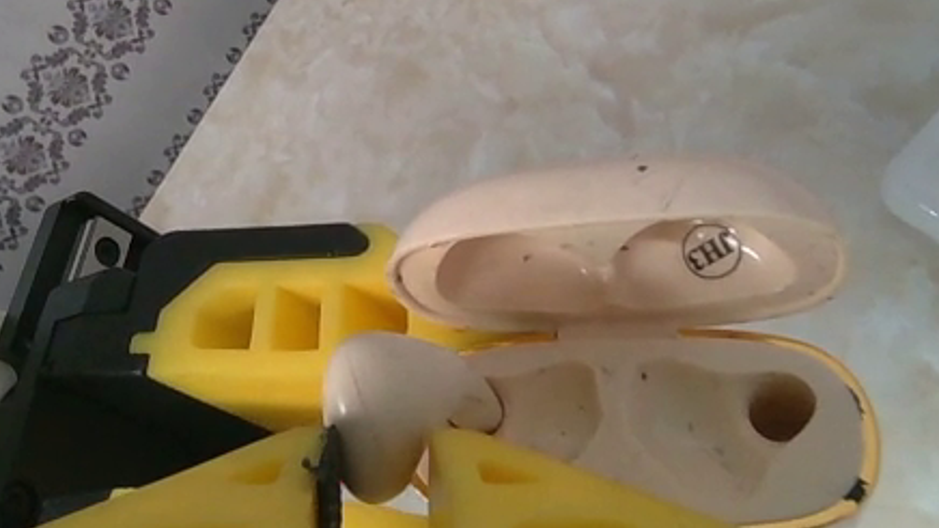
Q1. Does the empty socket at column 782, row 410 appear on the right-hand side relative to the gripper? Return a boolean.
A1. True

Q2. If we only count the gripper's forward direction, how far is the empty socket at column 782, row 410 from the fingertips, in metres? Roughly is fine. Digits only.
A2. 0.01

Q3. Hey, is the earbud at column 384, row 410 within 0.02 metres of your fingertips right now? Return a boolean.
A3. True

